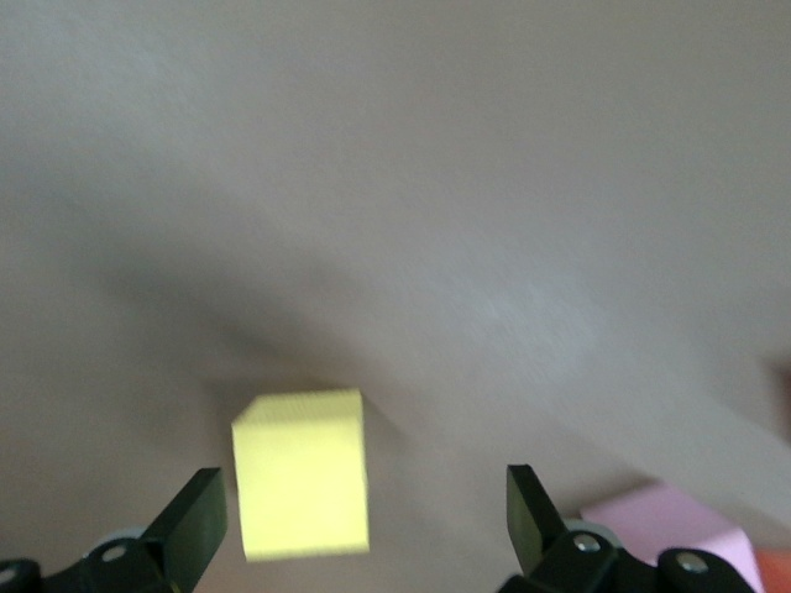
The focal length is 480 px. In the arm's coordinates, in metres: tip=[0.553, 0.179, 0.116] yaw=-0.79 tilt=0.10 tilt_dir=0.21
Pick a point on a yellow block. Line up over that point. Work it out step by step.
Yellow block: at (298, 441)
Spot straight below the gripper: (367, 400)
Gap right in the picture ≈ -0.032 m
Gap up in the picture ≈ -0.009 m
Picture right, in the arm's axes = (cos(yaw), sin(yaw)) = (cos(-0.79), sin(-0.79)) = (0.704, -0.710)
Picture up, in the arm's axes = (-sin(yaw), cos(yaw)) = (0.710, 0.704)
Move = gap right × picture right + gap up × picture up = -0.032 × (0.704, -0.710) + (-0.009) × (0.710, 0.704) = (-0.029, 0.016) m
New position = tip + move = (0.553, 0.179) + (-0.029, 0.016) = (0.524, 0.195) m
Distance to move = √((-0.029)² + 0.016²) = 0.033 m
Lined up to begin with (within 0.02 m)? 0.033 ≥ 0.02, so no
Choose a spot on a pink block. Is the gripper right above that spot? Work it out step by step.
Pink block: at (655, 518)
Spot straight below the gripper: (367, 400)
Gap right in the picture ≈ 0.160 m
Gap up in the picture ≈ -0.067 m
Picture right, in the arm's axes = (cos(yaw), sin(yaw)) = (cos(-0.79), sin(-0.79)) = (0.704, -0.710)
Picture up, in the arm's axes = (-sin(yaw), cos(yaw)) = (0.710, 0.704)
Move = gap right × picture right + gap up × picture up = 0.160 × (0.704, -0.710) + (-0.067) × (0.710, 0.704) = (0.065, -0.161) m
New position = tip + move = (0.553, 0.179) + (0.065, -0.161) = (0.618, 0.018) m
Distance to move = √(0.065² + (-0.161)²) = 0.174 m
Lined up (within 0.02 m)? 0.174 ≥ 0.02, so no
